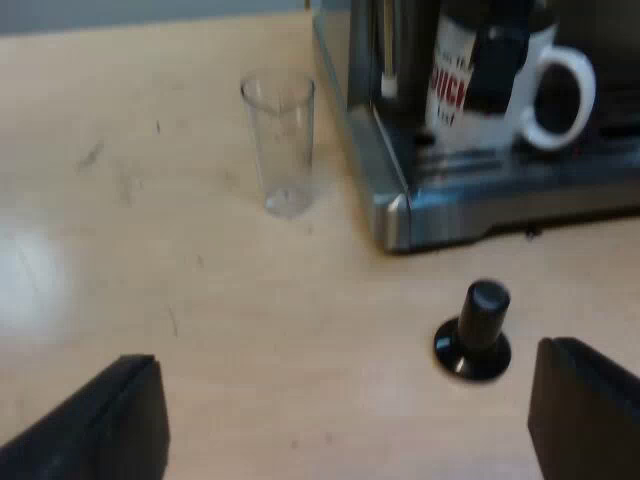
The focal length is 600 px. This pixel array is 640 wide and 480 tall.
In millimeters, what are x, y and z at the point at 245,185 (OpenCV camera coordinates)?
(-71, -60, 518)

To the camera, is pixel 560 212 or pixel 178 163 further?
pixel 178 163

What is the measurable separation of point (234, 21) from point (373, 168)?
0.352m

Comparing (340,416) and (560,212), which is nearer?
(340,416)

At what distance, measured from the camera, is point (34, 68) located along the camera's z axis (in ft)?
2.098

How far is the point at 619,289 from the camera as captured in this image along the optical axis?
1.456ft

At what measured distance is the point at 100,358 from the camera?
1.323 feet

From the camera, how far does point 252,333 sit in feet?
1.366

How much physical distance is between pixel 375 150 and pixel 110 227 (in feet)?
0.716

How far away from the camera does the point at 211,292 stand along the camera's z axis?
0.440 metres

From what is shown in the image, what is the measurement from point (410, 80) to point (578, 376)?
41.6cm

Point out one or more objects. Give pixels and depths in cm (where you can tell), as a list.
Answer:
- espresso machine (394, 205): 43.1 cm
- tamper (475, 330): 36.7 cm
- white mug (452, 95): 43.8 cm
- drip tray (520, 165): 45.3 cm
- table (200, 290): 44.2 cm
- clear measuring glass (280, 140)

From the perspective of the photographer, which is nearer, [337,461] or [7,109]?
[337,461]

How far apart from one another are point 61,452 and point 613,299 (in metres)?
0.430

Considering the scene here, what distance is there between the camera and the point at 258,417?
0.375m

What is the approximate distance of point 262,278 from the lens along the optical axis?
1.473ft

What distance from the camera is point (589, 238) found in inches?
18.81

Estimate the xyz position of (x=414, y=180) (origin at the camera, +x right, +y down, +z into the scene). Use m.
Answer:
(0.063, -0.055, 0.443)
